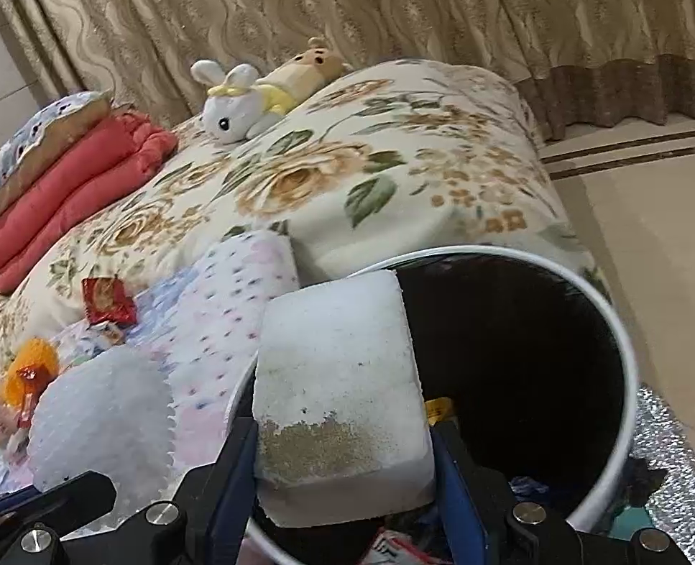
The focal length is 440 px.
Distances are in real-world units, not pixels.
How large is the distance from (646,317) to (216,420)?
0.826 metres

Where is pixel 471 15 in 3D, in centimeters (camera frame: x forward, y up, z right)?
(121.4, 87.5, 40.2)

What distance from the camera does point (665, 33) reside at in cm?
106.1

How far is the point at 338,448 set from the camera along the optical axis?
10.0cm

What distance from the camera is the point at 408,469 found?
0.095 meters

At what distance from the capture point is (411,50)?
4.515 feet

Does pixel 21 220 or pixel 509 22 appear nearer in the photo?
pixel 21 220

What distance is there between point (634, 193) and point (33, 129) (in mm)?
1587

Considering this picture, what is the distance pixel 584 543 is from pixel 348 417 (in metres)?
0.064

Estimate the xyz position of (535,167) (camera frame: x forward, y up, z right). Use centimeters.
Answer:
(58.1, 16.9, 26.9)

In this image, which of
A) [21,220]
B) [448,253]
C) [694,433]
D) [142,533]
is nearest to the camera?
[142,533]

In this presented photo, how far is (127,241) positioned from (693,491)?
85.5 cm

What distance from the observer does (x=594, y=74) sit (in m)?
1.256

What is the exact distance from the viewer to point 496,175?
0.478 metres

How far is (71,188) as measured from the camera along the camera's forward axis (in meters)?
0.900

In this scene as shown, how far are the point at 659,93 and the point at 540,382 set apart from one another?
1.562m

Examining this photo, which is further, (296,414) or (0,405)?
(0,405)

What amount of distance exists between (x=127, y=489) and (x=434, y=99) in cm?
68.8

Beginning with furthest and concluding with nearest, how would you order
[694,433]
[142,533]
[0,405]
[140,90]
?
[140,90], [694,433], [0,405], [142,533]

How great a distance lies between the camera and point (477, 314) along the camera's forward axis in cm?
27.4

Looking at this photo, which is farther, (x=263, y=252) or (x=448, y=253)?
(x=263, y=252)

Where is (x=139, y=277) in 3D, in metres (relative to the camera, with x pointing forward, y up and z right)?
(0.606, 0.012, -0.308)

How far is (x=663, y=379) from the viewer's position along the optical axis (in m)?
0.621
